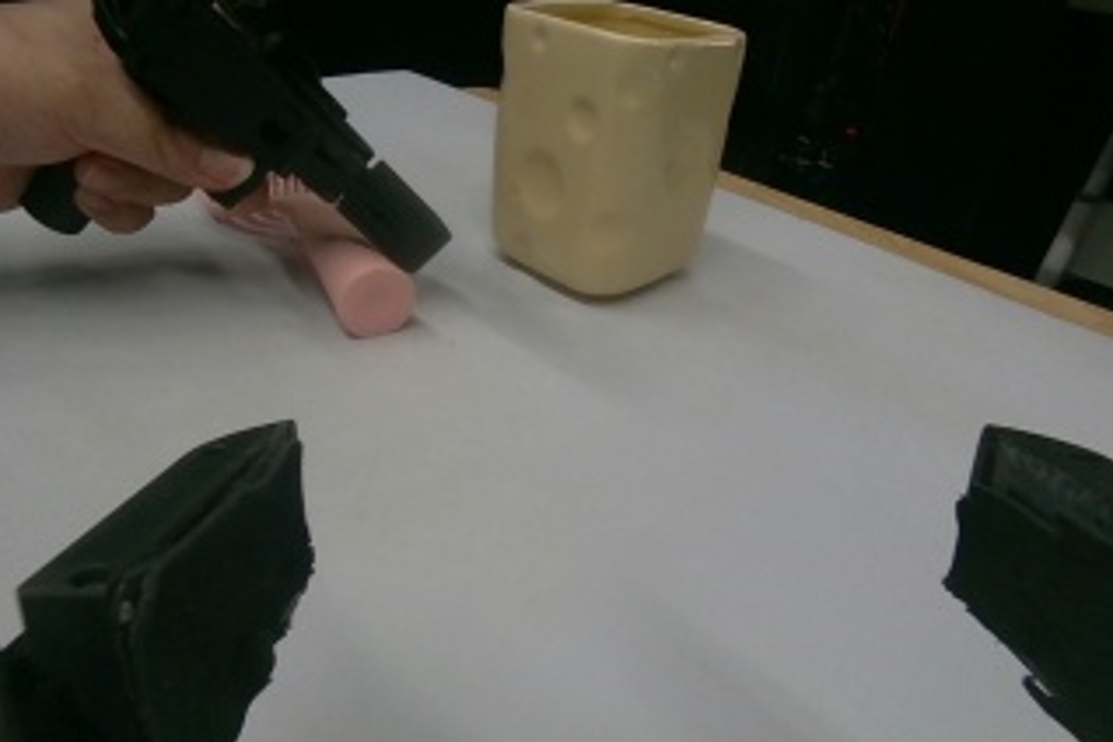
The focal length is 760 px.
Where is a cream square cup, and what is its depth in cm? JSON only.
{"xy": [617, 68], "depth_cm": 28.2}
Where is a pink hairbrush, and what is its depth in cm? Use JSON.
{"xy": [288, 215], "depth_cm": 33.6}
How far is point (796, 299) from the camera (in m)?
0.372
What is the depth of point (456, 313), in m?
0.323
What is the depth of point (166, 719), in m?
0.064
